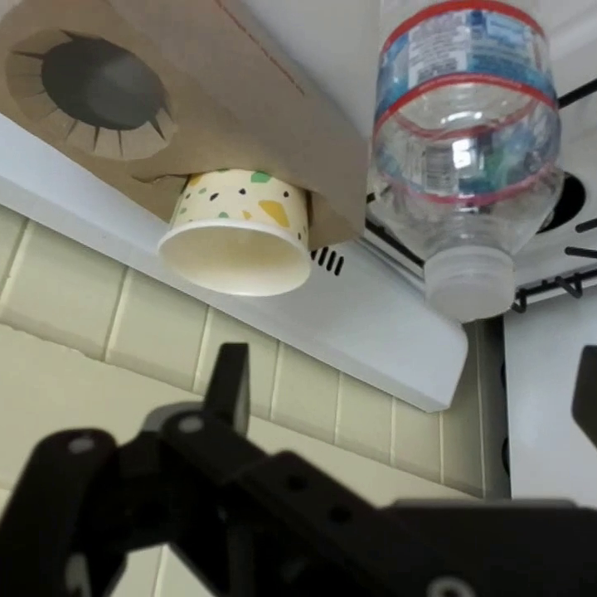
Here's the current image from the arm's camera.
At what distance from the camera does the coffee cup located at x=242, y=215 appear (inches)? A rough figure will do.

13 in

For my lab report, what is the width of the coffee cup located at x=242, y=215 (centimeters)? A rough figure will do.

8 cm

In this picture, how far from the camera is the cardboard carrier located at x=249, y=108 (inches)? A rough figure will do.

12 in

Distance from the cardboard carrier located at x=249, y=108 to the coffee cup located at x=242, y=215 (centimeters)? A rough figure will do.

6 cm

